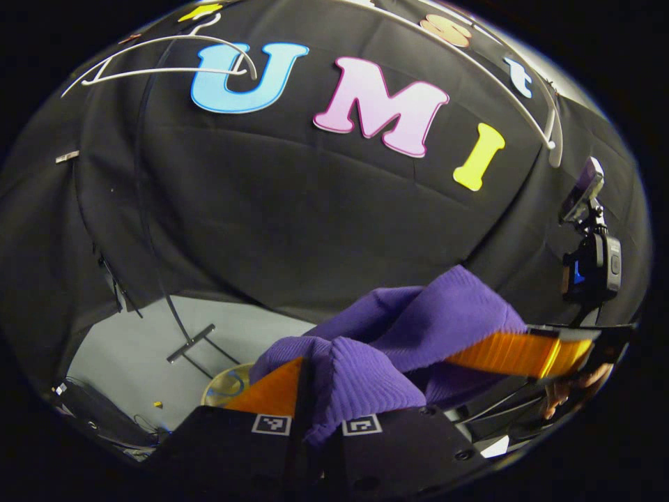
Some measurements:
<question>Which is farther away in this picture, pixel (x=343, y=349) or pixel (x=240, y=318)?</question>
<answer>pixel (x=240, y=318)</answer>
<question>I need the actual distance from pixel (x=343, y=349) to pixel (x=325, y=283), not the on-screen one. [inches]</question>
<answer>28.5</answer>
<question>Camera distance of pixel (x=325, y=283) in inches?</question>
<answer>32.5</answer>
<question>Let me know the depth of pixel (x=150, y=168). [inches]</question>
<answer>19.6</answer>
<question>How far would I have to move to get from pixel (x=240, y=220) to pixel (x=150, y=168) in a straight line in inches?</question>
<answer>15.8</answer>
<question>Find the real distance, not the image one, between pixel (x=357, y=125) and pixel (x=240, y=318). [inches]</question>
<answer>36.8</answer>
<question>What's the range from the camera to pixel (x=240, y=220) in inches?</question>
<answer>25.8</answer>
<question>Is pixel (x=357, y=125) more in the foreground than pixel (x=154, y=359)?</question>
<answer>Yes</answer>
